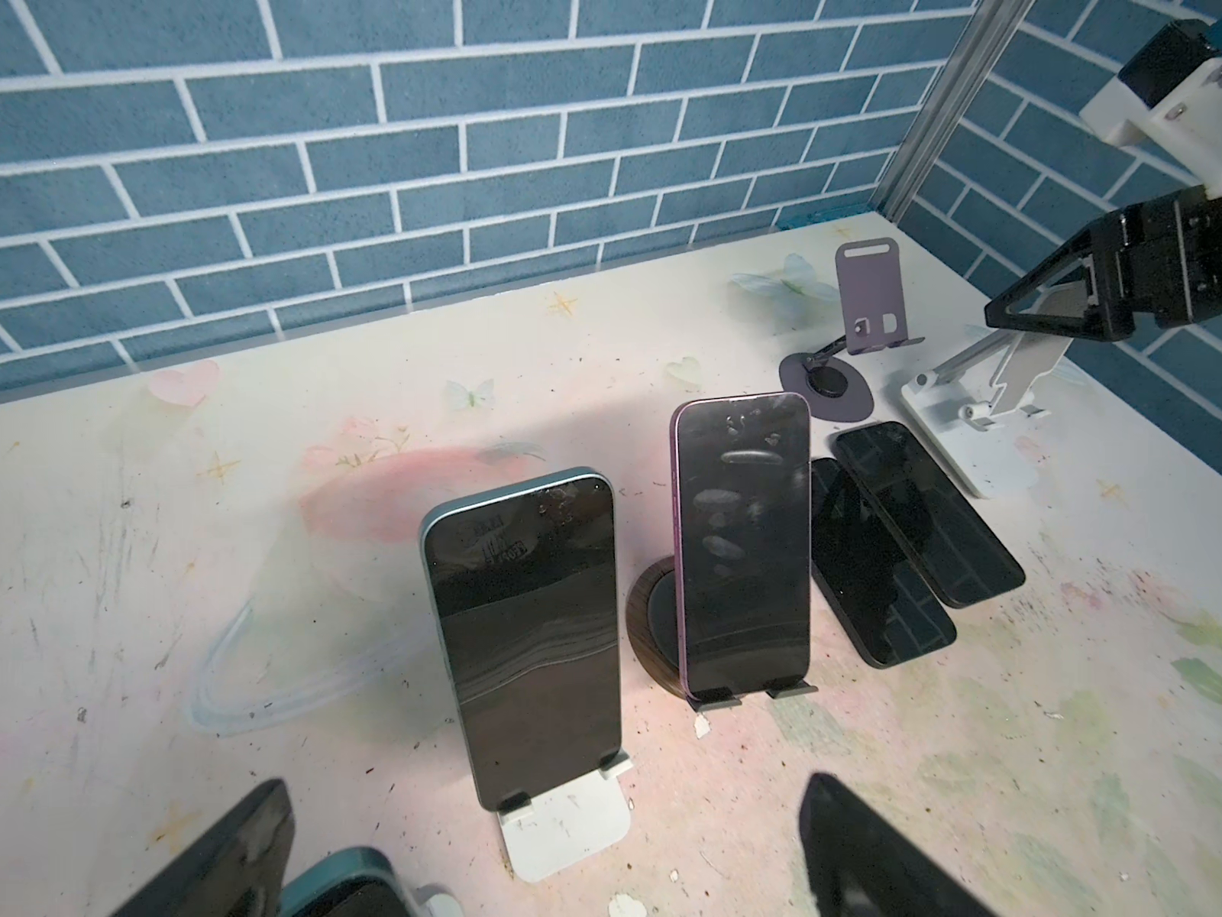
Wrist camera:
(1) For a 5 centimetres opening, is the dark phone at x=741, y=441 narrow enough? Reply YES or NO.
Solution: NO.
